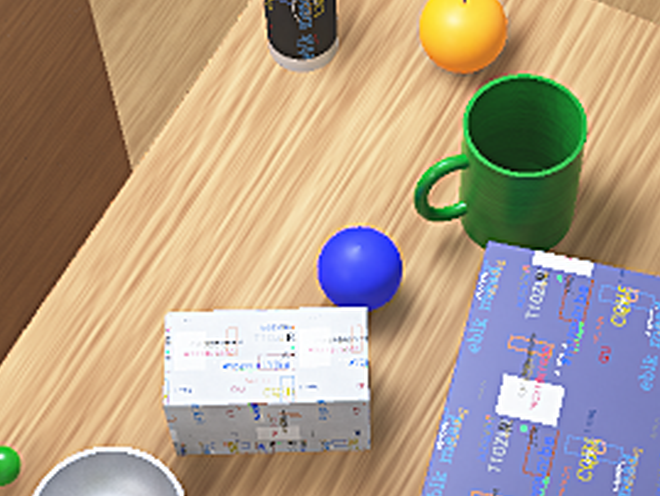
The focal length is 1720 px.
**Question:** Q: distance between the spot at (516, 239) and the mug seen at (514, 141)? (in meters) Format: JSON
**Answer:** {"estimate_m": 0.077}

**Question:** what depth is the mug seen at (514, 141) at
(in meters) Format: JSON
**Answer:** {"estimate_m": 1.194}

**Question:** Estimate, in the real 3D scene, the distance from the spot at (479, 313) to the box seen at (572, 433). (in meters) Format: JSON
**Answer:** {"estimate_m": 0.101}

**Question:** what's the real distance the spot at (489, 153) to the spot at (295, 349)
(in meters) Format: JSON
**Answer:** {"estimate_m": 0.227}

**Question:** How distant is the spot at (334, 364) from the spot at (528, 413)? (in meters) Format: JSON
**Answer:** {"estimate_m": 0.123}

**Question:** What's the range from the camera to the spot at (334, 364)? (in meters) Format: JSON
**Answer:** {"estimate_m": 1.058}

